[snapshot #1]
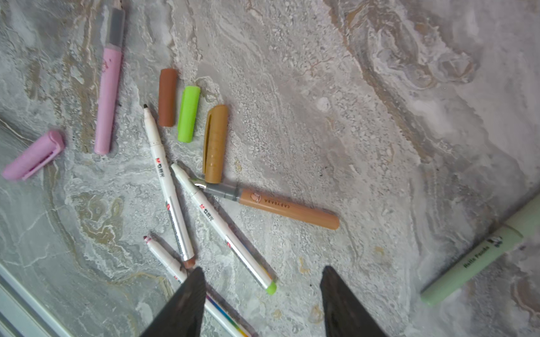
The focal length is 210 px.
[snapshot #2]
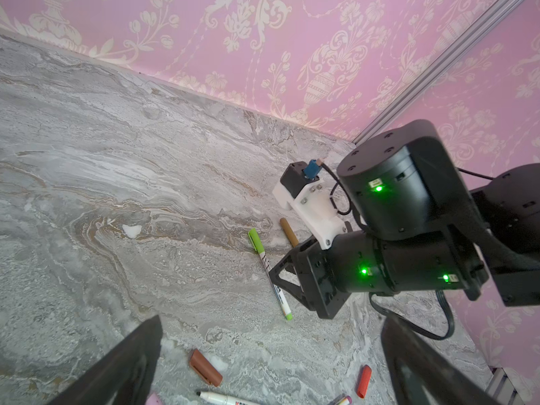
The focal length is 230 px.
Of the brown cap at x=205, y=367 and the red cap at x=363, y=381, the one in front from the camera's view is the brown cap.
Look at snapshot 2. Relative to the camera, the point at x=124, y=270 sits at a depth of 26.3 centimeters.
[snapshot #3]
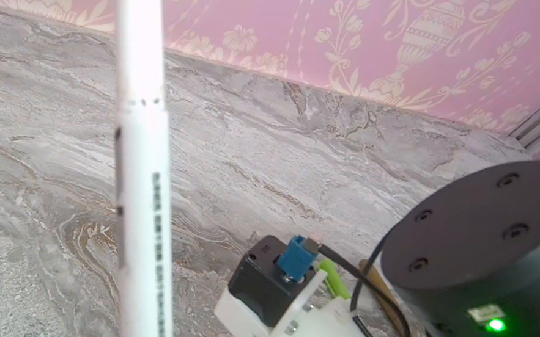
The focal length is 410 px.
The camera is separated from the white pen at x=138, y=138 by 6.6 centimeters.
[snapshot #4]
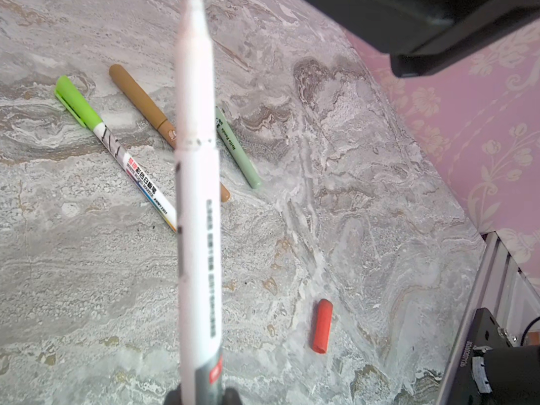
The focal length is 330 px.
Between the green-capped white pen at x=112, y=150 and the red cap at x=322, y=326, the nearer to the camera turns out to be the green-capped white pen.
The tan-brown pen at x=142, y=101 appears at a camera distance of 25.8 centimeters.
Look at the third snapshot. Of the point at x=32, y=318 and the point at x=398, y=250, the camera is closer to the point at x=398, y=250.
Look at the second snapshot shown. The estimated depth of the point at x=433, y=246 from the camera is 16.7 centimeters.
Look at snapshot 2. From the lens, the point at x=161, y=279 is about 27.9 centimeters away.
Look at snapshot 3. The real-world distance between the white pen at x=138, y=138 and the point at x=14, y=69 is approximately 43.4 centimeters.
